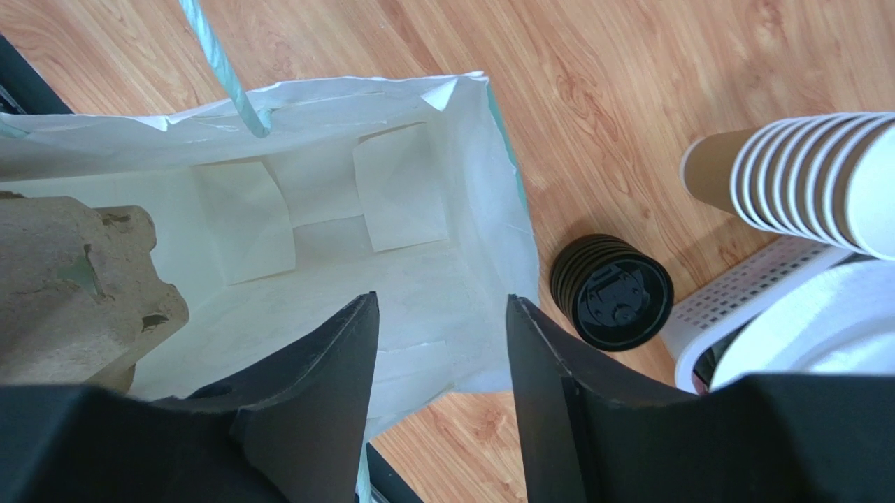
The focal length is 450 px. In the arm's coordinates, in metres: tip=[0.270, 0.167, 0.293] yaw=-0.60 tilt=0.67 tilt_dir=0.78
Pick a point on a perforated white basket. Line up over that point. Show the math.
Perforated white basket: pixel (735, 288)
Going straight down, the gripper lands at: (399, 206)
Error right in the picture ≈ 0.309 m
Error up in the picture ≈ -0.080 m
Picture right, in the arm's axes = (cos(yaw), sin(yaw)) = (cos(-0.60), sin(-0.60)) = (0.825, -0.565)
Picture up, in the arm's axes = (-sin(yaw), cos(yaw)) = (0.565, 0.825)
Move = error right * picture right + error up * picture up = 0.309 * (0.825, -0.565) + (-0.080) * (0.565, 0.825) = (0.210, -0.241) m
Target = tip + move = (0.270, 0.167) + (0.210, -0.241) = (0.480, -0.074) m
Length of the move = sqrt(0.210^2 + (-0.241)^2) = 0.320 m
Lined up before moving (within 0.02 m)? 0.320 >= 0.02, so no
